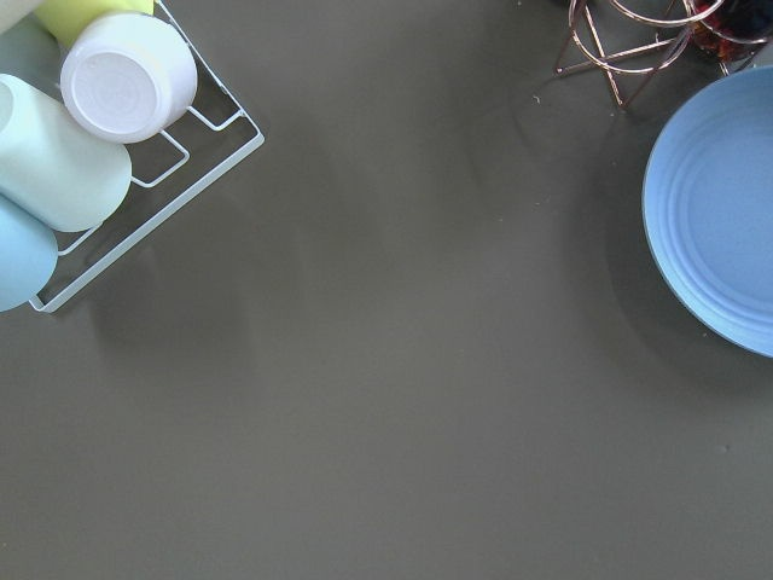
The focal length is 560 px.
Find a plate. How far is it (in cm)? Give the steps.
Pixel: (707, 202)
Opposite edges: (707, 86), (707, 325)
Size in pixels = 325 - 86 = 239 px
True size ≈ 18.1 cm
Distance from the camera = focal length * true size / size in pixels = 560 * 18.1 / 239 = 42.4 cm
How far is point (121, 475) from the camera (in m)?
0.439
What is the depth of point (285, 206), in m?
0.460
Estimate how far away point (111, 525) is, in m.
0.434
